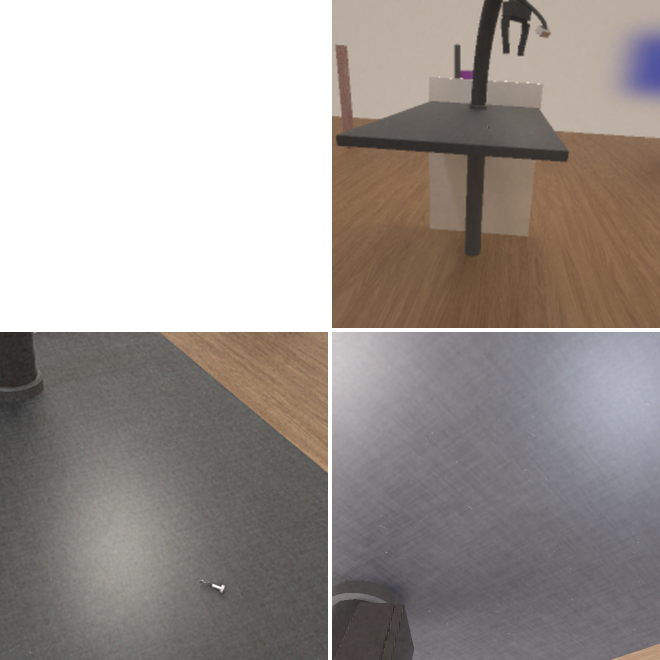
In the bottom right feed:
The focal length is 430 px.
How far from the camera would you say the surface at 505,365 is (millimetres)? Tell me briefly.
The estimated depth of the surface at 505,365 from the camera is 316 millimetres.

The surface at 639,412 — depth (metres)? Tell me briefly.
The camera sees the surface at 639,412 at a depth of 0.338 metres.

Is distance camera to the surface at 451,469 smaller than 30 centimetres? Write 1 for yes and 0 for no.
0

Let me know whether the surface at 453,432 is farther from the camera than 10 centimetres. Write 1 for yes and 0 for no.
1

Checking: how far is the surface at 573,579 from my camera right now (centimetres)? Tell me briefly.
The camera sees the surface at 573,579 at a depth of 47.8 centimetres.

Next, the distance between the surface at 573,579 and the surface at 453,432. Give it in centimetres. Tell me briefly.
The 3D distance between the surface at 573,579 and the surface at 453,432 comes to 22.6 centimetres.

